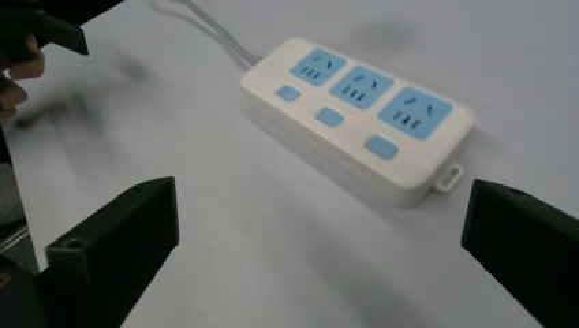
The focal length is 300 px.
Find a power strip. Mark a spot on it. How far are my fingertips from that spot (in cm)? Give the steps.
Where the fingertips would meet: pixel (312, 181), depth ≈ 11.2 cm
Power strip: pixel (383, 126), depth ≈ 18.6 cm
Ahead = object depth - fingertip depth = 18.6 - 11.2 = 7.4 cm
Right of the fingertips ≈ 5.0 cm
Down from the fingertips ≈ -3.0 cm
Distance = sqrt(ahead^2 + right^2 + down^2) = sqrt(7.4^2 + 5.0^2 + (-3.0)^2) = 9.4 cm
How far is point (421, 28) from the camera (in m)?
0.269
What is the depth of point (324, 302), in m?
0.166
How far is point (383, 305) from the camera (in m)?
0.158
